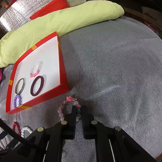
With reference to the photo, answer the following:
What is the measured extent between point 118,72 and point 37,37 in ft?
1.147

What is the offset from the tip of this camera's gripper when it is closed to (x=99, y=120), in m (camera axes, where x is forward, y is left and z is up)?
(-0.019, -0.034, -0.013)

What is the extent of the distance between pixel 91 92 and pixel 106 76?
0.042 m

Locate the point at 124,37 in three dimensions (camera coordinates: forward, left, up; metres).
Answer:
(0.179, -0.134, 0.137)

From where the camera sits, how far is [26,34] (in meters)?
0.242

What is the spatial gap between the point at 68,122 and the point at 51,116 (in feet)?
0.259

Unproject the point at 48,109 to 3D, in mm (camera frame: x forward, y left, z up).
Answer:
(140, 67, -58)

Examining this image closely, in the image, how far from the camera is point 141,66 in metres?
0.126

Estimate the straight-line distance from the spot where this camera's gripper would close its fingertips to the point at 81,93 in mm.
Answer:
29

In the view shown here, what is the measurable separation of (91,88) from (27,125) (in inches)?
7.43

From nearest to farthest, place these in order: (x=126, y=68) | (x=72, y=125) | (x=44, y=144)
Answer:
(x=44, y=144) → (x=72, y=125) → (x=126, y=68)

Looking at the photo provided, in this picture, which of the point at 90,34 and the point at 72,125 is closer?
the point at 72,125

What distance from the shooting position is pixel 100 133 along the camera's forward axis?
55mm

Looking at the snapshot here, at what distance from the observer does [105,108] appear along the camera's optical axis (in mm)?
112

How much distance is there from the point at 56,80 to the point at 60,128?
11.9 cm

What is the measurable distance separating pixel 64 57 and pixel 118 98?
0.162 metres

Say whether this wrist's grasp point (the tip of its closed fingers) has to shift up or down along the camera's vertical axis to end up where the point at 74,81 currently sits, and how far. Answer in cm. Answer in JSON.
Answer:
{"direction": "up", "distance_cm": 4.7}

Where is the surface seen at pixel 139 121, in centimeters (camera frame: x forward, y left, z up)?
(8.5, -9.8, -6.3)

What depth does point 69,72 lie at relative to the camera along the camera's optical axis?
0.166 metres

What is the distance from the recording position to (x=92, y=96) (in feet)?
0.418

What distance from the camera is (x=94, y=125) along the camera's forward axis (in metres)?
0.067

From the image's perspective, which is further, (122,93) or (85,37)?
(85,37)

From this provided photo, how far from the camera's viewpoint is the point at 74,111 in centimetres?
9.7

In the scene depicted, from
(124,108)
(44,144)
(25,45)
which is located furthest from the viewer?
(25,45)

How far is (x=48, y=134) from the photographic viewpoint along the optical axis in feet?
0.183

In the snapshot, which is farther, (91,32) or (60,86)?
(91,32)

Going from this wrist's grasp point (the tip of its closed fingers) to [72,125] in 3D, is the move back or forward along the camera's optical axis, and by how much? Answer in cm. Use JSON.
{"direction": "back", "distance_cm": 5.6}
